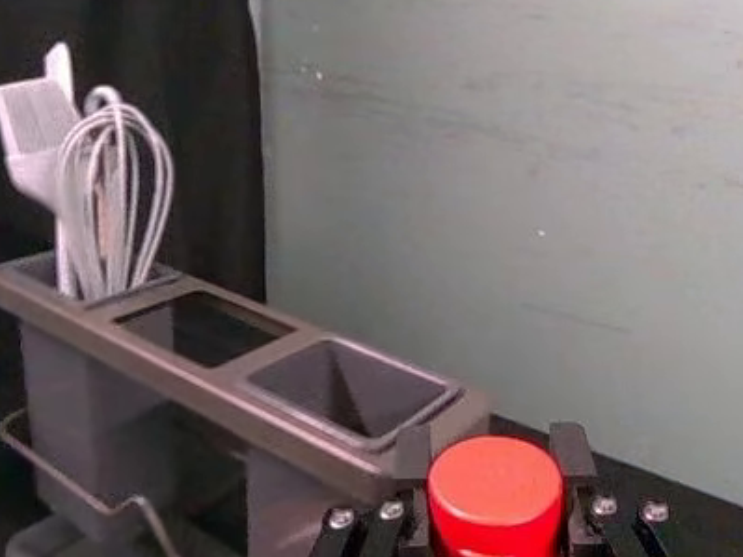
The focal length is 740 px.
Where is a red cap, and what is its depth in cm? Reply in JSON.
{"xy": [492, 483], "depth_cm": 14.0}
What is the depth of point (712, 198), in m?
0.723
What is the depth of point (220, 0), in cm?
92.3
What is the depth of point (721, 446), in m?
0.769
